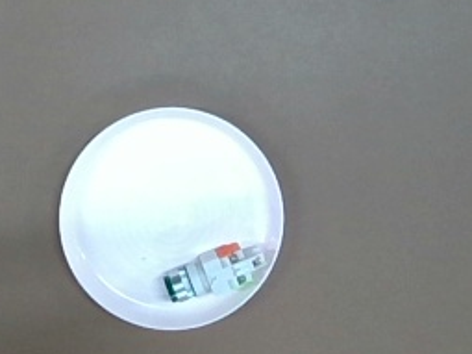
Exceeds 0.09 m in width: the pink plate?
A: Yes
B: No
A
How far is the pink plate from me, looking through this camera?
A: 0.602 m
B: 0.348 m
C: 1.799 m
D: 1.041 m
A
